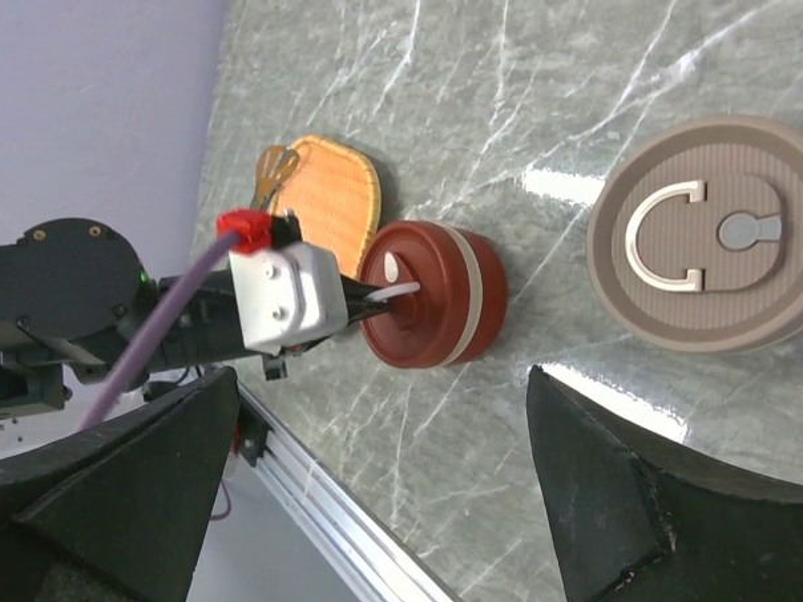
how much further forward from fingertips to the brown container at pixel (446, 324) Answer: 0.151 m
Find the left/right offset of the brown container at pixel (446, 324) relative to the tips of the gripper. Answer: 0.038 m to the right
